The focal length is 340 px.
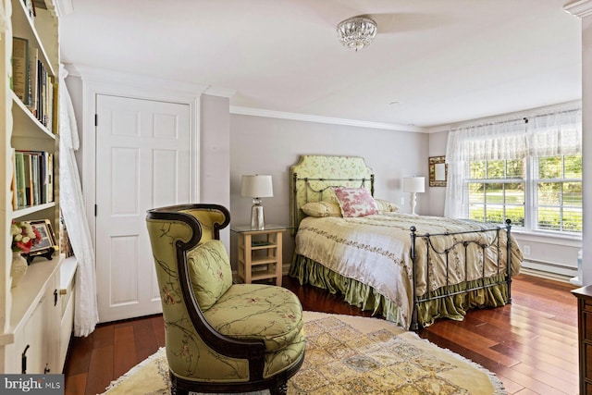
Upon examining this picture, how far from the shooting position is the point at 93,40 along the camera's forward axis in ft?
7.88

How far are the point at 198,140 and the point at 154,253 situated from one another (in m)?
2.05

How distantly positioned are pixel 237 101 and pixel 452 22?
2581 millimetres

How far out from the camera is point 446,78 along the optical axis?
326cm

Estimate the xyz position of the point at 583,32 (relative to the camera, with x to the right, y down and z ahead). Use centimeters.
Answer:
(156, -90, 184)

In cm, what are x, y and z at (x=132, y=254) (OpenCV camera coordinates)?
(-155, 54, 321)

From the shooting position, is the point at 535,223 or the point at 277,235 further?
the point at 535,223

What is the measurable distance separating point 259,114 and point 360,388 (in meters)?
3.51

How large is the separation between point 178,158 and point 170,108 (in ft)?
1.63

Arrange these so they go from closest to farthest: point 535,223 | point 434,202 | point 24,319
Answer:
point 24,319 < point 535,223 < point 434,202

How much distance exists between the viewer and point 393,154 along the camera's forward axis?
229 inches

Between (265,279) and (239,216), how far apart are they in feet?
2.92

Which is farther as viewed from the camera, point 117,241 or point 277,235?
point 277,235

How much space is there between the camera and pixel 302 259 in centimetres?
450

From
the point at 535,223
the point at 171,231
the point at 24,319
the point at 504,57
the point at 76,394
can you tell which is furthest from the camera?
the point at 535,223

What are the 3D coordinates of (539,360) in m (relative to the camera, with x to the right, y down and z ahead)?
(1.71, 1.14, 2.38)

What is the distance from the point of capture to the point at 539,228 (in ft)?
15.6

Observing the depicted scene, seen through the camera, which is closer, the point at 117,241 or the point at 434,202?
the point at 117,241

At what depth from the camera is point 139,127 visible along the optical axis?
10.5 feet

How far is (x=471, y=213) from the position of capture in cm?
557

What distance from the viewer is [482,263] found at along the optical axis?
331 cm

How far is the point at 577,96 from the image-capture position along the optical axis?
13.0 feet

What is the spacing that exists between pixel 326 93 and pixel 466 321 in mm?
2688
